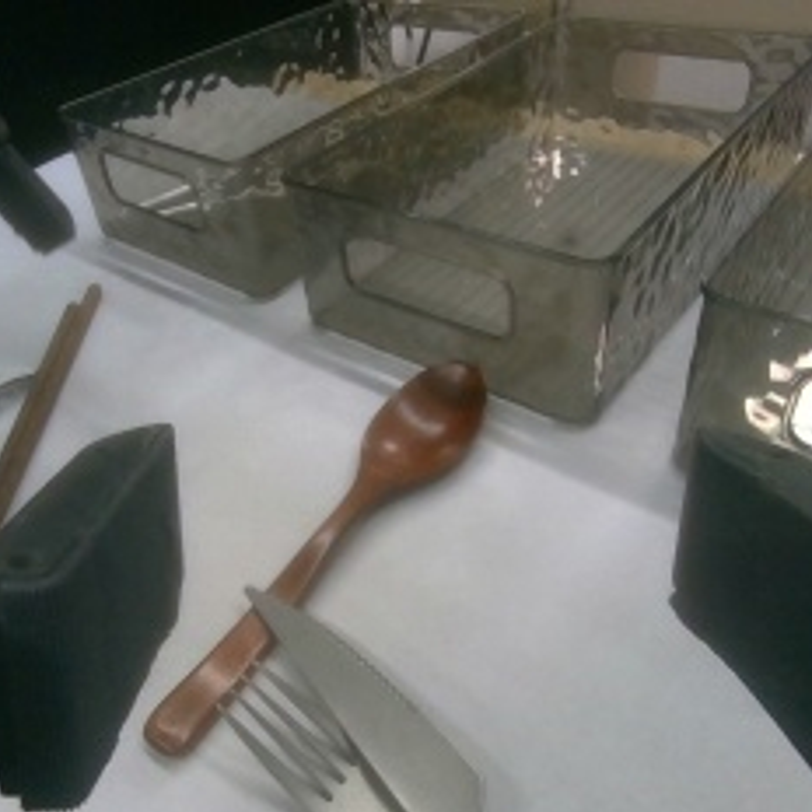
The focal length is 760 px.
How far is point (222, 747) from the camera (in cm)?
22.1
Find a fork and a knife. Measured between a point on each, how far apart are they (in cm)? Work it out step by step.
Fork: pixel (295, 740), depth ≈ 22.0 cm
Knife: pixel (428, 778), depth ≈ 20.1 cm
Offset in the image plane ≈ 3.7 cm
Depth offset = 22.0 - 20.1 = 1.9 cm
Straight-line distance = sqrt(offset in the image plane^2 + depth offset^2) = sqrt(3.7^2 + 1.9^2) = 4.2 cm
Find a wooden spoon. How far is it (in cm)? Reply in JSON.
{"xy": [428, 418], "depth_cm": 29.1}
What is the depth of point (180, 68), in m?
0.470
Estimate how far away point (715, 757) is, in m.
0.205
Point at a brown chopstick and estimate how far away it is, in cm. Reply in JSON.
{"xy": [1, 484], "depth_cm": 31.1}
